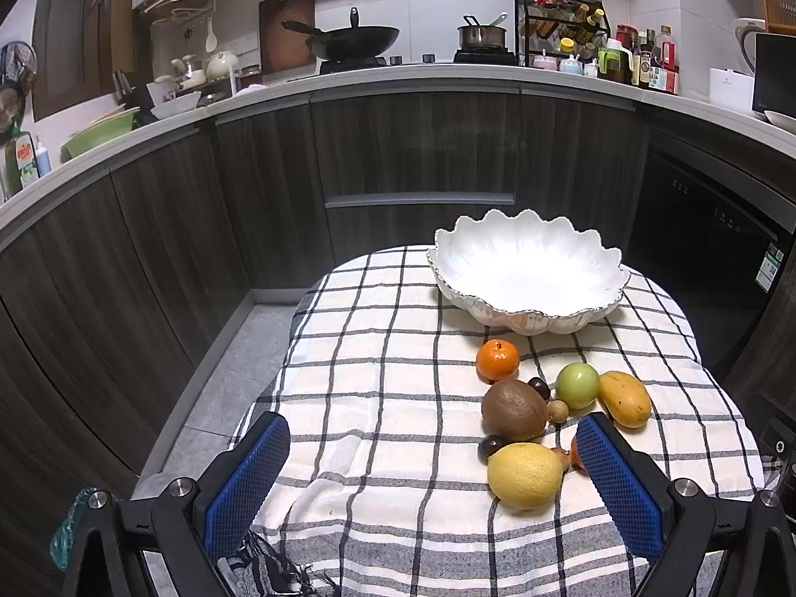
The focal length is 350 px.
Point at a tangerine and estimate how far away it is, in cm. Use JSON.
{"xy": [498, 358], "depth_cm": 36.4}
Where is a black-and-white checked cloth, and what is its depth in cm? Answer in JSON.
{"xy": [381, 501], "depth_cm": 26.8}
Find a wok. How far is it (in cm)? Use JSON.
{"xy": [359, 42], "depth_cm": 84.6}
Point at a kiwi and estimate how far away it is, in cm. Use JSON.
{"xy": [514, 409], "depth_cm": 29.5}
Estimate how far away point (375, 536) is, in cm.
24.2
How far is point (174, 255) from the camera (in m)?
0.796
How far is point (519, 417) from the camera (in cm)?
29.2
